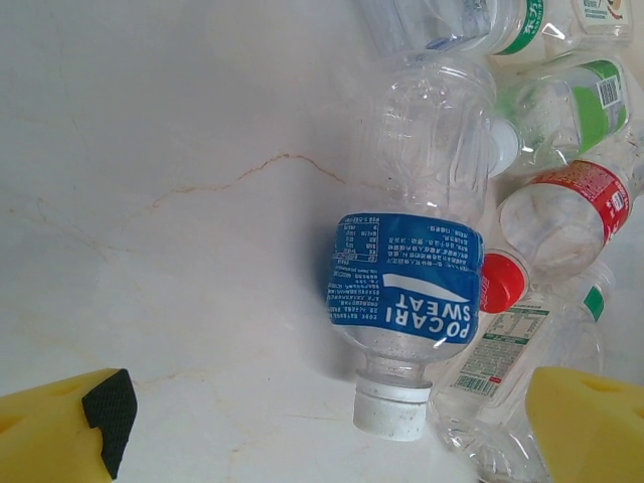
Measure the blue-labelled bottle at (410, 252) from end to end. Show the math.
Actual size ≈ 16.2 cm
Endpoints: (386, 437), (436, 53)
Apparent size = √((436 - 386)² + (437 - 53)²) = 387 px
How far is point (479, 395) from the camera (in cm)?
19.7
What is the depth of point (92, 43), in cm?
14.0
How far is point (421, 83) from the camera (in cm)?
16.6
